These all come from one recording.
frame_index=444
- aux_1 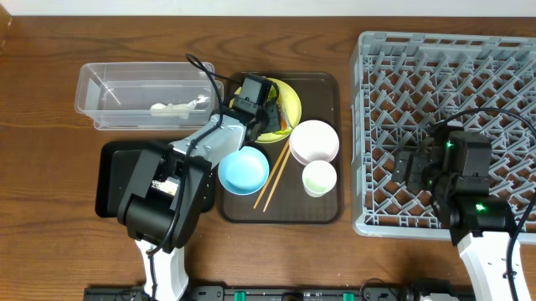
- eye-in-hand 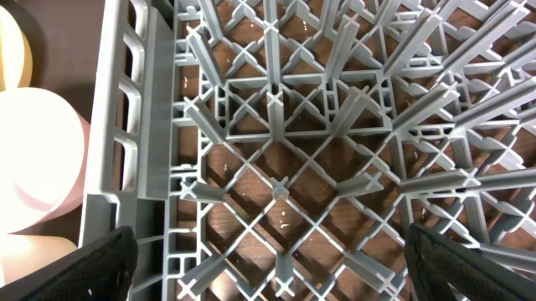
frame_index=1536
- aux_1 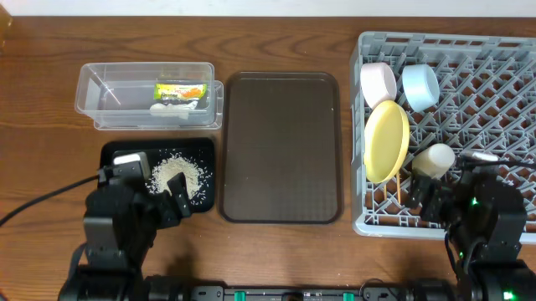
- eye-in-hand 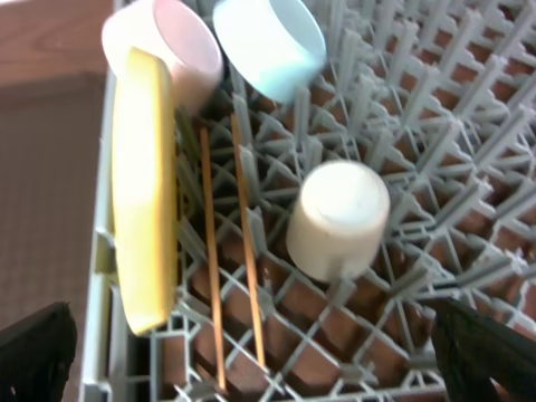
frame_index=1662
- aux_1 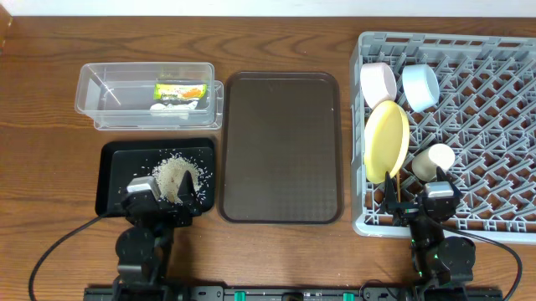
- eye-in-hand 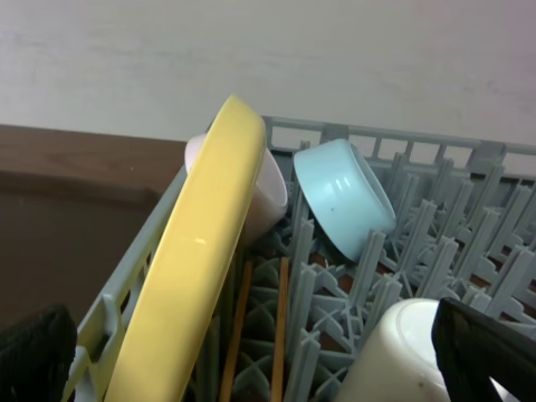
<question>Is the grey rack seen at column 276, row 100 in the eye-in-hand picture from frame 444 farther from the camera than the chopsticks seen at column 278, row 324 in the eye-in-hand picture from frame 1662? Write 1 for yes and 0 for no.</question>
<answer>0</answer>
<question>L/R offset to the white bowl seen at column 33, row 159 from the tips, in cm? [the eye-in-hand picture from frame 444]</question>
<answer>22.4 cm left</answer>
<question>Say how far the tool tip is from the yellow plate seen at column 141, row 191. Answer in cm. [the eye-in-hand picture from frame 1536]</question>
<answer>~9.4 cm</answer>
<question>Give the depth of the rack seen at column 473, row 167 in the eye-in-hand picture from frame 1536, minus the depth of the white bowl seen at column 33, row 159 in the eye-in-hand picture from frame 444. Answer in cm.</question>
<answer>7.3 cm</answer>
